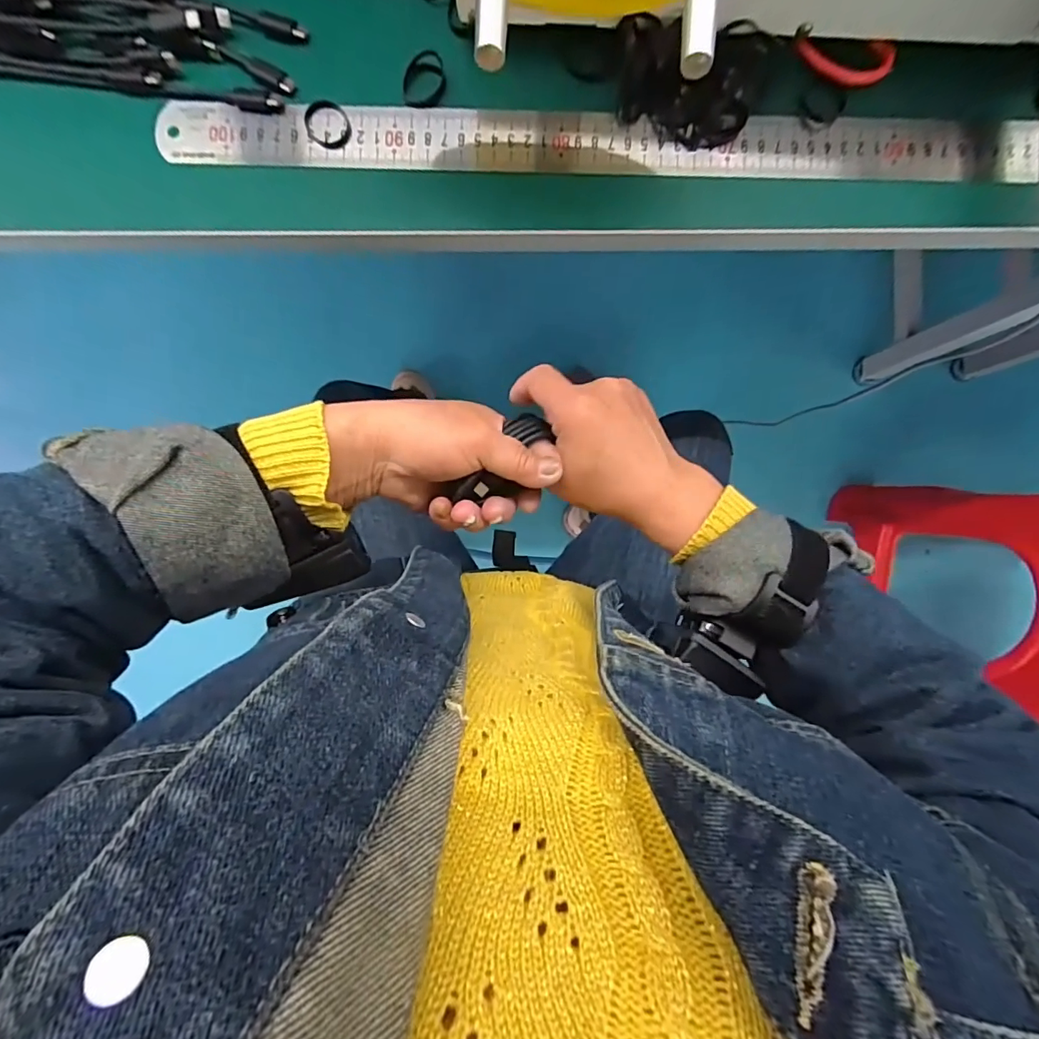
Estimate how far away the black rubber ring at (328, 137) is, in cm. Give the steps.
Opposite edges: (327, 100), (327, 151)
Physical span ≈ 3.0 cm
Span in pixels = 151 - 100 = 51 px
Focal length ≈ 500 px
Depth = focal length * physical span / span in pixels = 500 * 3.0 / 51 = 29.4 cm
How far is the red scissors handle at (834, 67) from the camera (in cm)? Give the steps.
Opposite edges: (795, 51), (896, 58)
Physical span ≈ 5.9 cm
Span in pixels = sqrt((896 - 795)^2 + (58 - 51)^2) = 101 px
Depth = focal length * physical span / span in pixels = 500 * 5.9 / 101 = 29.2 cm
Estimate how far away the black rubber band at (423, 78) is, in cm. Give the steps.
Opposite edges: (424, 50), (424, 108)
Physical span ≈ 3.5 cm
Span in pixels = 108 - 50 = 58 px
Depth = focal length * physical span / span in pixels = 500 * 3.5 / 58 = 30.2 cm
